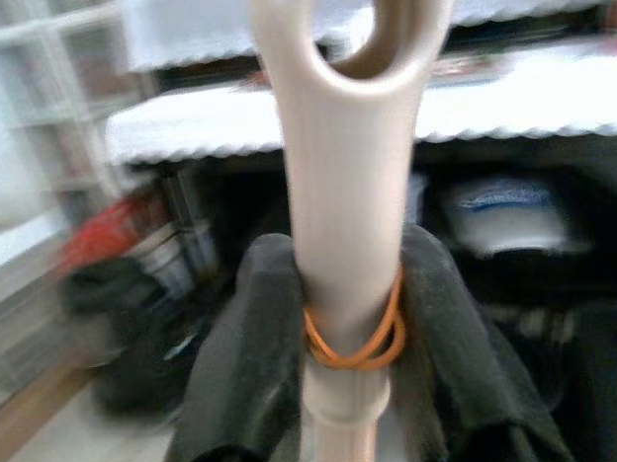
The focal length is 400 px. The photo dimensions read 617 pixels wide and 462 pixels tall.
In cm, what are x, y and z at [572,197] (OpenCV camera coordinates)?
(54.8, -6.8, 82.3)

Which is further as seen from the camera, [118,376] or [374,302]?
[118,376]

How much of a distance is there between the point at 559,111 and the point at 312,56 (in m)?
0.76

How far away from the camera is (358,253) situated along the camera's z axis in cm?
6.8

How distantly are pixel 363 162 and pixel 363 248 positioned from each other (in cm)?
1.5

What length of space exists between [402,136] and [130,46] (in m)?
1.24

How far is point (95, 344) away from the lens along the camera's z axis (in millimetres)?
885

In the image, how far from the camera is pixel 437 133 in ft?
2.43

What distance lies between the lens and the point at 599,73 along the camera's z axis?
0.69m

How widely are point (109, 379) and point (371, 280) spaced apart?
1011 mm

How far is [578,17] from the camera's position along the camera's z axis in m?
0.81

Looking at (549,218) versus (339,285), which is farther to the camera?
(549,218)

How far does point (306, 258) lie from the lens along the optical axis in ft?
0.24

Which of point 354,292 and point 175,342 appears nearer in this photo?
point 354,292

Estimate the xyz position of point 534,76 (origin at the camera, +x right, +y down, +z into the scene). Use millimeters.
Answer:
(420, -287, 738)

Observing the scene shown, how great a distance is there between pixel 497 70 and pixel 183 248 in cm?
92.9

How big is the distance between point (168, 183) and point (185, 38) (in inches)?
15.06

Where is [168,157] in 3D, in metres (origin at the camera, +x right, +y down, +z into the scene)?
(-0.320, -0.168, 0.926)

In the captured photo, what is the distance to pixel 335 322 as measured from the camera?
75mm

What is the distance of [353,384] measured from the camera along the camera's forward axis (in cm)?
8.3

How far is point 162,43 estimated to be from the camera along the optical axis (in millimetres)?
1075
